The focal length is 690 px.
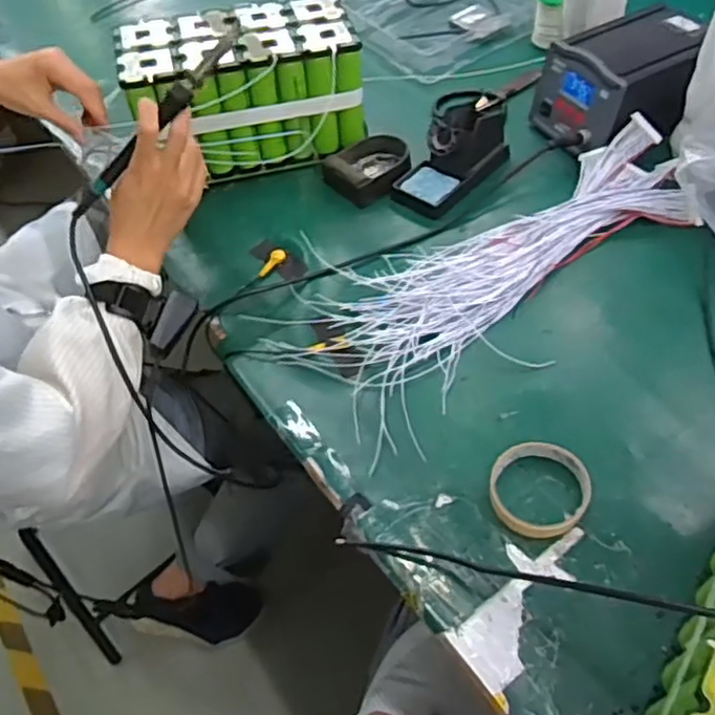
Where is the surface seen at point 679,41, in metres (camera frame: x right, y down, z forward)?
(0.364, -0.356, 0.771)

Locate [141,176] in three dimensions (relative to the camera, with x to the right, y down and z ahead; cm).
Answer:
(-20.5, -17.1, 67.1)

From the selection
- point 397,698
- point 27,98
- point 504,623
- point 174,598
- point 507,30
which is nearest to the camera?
point 504,623

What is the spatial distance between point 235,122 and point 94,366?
34.3cm

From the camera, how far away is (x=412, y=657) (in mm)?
702

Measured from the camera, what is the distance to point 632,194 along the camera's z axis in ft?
2.441

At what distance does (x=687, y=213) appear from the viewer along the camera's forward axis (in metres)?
0.733

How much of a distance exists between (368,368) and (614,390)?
0.241m

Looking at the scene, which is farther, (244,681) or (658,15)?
(244,681)

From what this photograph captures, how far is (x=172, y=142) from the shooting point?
26.52 inches

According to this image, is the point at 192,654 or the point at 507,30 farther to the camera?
the point at 192,654

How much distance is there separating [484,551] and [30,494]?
0.386 meters

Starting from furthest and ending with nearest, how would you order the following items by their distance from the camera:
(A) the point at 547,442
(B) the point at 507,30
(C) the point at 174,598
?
(C) the point at 174,598
(B) the point at 507,30
(A) the point at 547,442

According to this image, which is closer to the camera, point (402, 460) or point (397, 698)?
point (402, 460)

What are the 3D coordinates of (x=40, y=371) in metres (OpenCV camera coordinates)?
(-0.284, 0.013, 0.632)

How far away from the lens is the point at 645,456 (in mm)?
594

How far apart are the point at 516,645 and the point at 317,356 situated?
324mm

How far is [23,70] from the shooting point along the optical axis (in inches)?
29.61

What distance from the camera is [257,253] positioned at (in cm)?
79.4

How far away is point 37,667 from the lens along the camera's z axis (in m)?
1.229

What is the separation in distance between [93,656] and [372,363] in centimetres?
89.4

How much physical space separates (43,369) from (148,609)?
63.4 centimetres

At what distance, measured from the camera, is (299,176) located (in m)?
0.892
